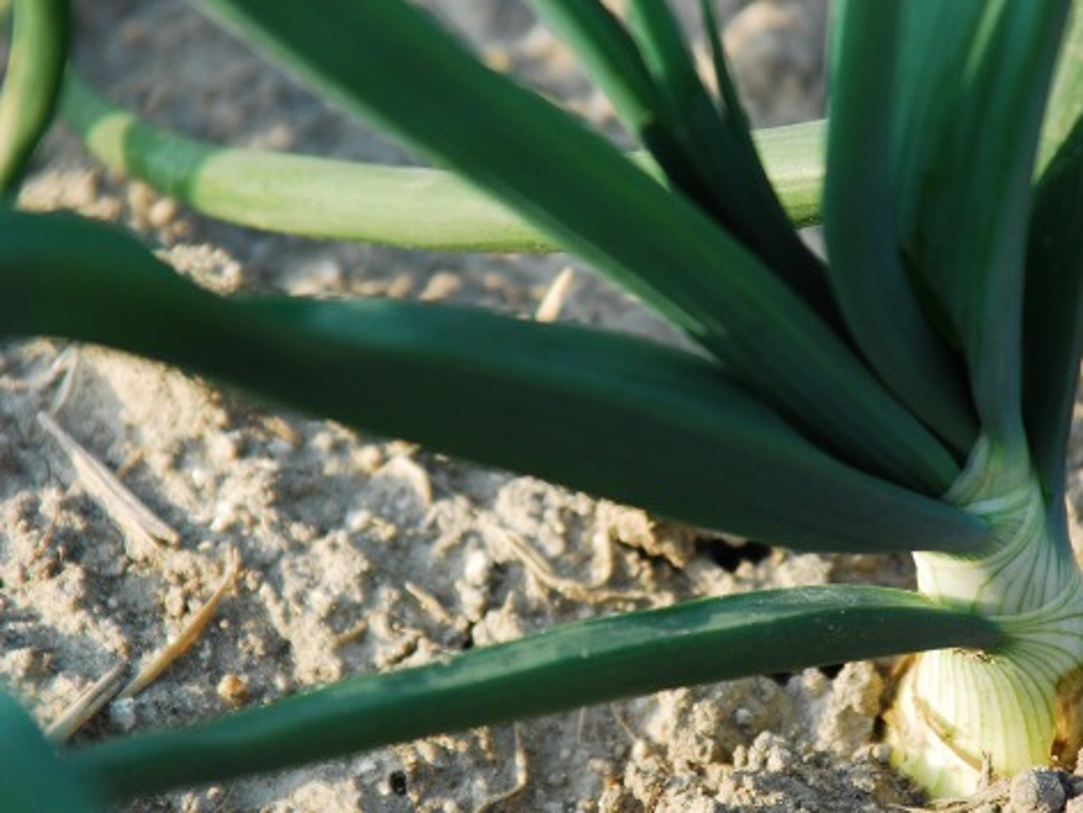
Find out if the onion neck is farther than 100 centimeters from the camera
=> no
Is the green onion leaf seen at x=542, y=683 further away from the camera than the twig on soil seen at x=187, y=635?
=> no
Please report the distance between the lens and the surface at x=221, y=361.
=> 34.9 centimeters
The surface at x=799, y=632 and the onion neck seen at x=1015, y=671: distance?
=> 6.9 centimeters
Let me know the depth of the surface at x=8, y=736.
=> 33.8 centimeters
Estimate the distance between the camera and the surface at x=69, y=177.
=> 65.0 centimeters
